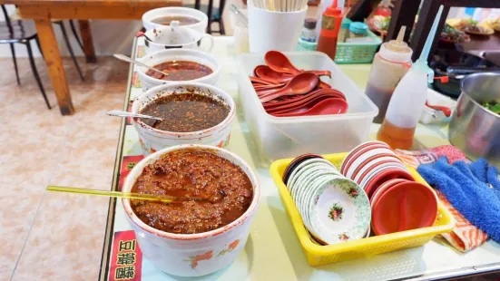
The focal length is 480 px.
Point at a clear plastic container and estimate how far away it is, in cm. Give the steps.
Pixel: (307, 126)
Edge pixels: (240, 102), (370, 124)
Apparent size = sqrt((370 - 240)^2 + (124 - 102)^2) = 132 px
Actual size ≈ 25.3 cm
Distance = focal length * actual size / apparent size = 480 * 25.3 / 132 = 92.0 cm
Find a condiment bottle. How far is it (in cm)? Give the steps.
Pixel: (409, 100)
Edge pixels: (391, 147), (442, 7)
Apparent size = sqrt((442 - 391)^2 + (147 - 7)^2) = 149 px
Actual size ≈ 28.4 cm
Distance = focal length * actual size / apparent size = 480 * 28.4 / 149 = 91.5 cm
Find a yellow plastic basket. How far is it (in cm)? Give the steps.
Pixel: (360, 244)
Edge pixels: (288, 211), (449, 231)
Apparent size = sqrt((449 - 288)^2 + (231 - 211)^2) = 162 px
Actual size ≈ 24.2 cm
Distance = focal length * actual size / apparent size = 480 * 24.2 / 162 = 71.7 cm
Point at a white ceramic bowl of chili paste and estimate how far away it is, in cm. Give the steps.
Pixel: (198, 243)
Edge pixels: (138, 239), (254, 214)
Apparent size = sqrt((254 - 138)^2 + (239 - 214)^2) = 119 px
Actual size ≈ 16.1 cm
Distance = focal length * actual size / apparent size = 480 * 16.1 / 119 = 64.9 cm
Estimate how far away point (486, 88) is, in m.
1.026
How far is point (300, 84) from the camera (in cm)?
100.6
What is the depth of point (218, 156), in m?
0.769
